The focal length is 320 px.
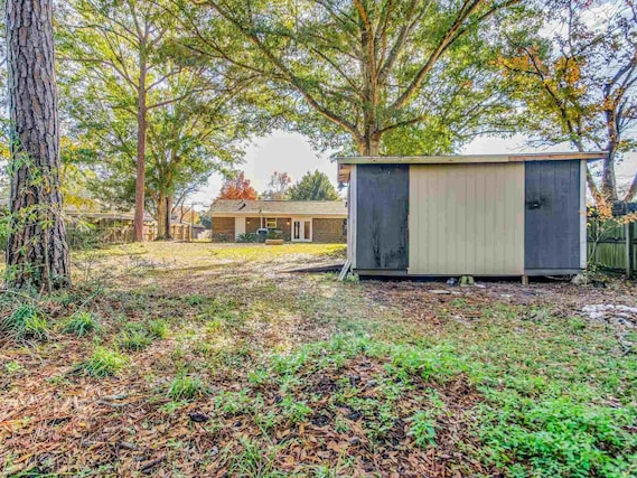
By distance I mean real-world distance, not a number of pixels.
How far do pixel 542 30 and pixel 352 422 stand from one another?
35.6 ft

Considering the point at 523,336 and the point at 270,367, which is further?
the point at 523,336

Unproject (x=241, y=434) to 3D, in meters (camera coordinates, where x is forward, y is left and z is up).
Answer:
(1.60, 0.38, -0.97)

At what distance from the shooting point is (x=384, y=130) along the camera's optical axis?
9389 millimetres

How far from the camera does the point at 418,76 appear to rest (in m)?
9.07

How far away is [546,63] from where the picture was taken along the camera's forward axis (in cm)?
841

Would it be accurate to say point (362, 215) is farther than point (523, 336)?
Yes

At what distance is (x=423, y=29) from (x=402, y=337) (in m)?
9.17

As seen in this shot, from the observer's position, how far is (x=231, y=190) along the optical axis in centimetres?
3738

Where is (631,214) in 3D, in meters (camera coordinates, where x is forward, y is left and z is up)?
(5.68, -5.69, 0.44)

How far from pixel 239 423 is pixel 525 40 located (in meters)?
10.7

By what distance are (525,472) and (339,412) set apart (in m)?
0.87

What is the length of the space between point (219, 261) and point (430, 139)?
24.9 ft

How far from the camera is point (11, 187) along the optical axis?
3.10 m

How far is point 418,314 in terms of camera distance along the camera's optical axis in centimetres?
388

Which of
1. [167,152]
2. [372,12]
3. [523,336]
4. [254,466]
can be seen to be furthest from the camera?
[167,152]

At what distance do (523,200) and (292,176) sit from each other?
141 feet

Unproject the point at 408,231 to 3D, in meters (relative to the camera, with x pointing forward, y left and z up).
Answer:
(5.86, -1.65, 0.14)

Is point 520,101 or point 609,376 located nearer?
point 609,376

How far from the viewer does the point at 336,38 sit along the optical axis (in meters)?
8.91

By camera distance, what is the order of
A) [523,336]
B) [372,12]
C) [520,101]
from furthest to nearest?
1. [520,101]
2. [372,12]
3. [523,336]

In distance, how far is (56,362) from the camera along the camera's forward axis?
7.44 feet

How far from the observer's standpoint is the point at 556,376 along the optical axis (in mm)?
2190
